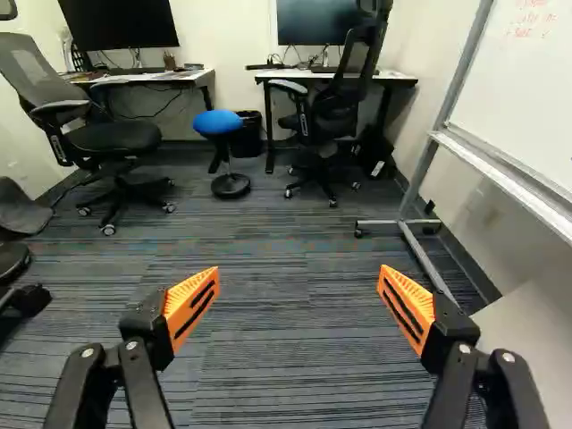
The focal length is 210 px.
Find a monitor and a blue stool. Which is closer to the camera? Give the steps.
Monitor: at (102, 24), depth ≈ 154.8 cm
Blue stool: at (217, 125), depth ≈ 134.0 cm
Compare the depths: 134.0 < 154.8
Answer: blue stool
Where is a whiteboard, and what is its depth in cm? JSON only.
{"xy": [513, 105], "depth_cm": 65.2}
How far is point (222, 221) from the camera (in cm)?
151.8
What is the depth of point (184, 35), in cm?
180.0
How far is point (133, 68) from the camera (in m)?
1.87
